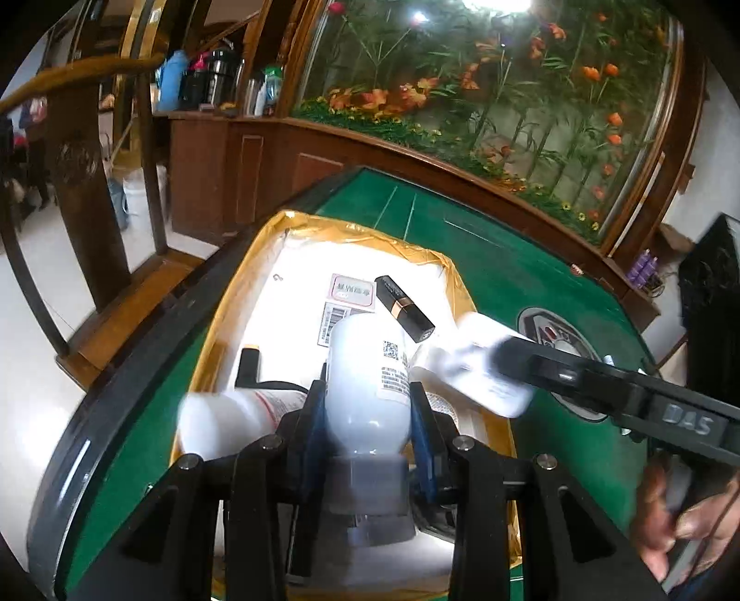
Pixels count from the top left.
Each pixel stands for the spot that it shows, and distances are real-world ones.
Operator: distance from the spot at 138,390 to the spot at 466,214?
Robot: The straight-line distance between the spot at 138,390 and the spot at 466,214 is 63.2 cm.
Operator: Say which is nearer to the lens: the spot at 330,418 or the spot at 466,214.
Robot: Of the spot at 330,418 and the spot at 466,214, nearest the camera position is the spot at 330,418.
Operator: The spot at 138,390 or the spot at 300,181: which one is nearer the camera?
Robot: Of the two, the spot at 138,390 and the spot at 300,181, the one nearest the camera is the spot at 138,390.
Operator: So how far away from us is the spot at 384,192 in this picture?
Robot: The range from the camera to the spot at 384,192 is 50.9 cm.
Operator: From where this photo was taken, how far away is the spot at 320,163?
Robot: Looking through the camera, the spot at 320,163 is about 117.6 cm away.
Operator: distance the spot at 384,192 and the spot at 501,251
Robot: distance from the spot at 384,192 to the spot at 501,251 is roughly 24.8 cm
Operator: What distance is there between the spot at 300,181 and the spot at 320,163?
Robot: The distance from the spot at 300,181 to the spot at 320,163 is 13.7 cm.
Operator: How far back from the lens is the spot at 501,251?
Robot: The distance from the camera to the spot at 501,251 comes out to 48.2 cm.
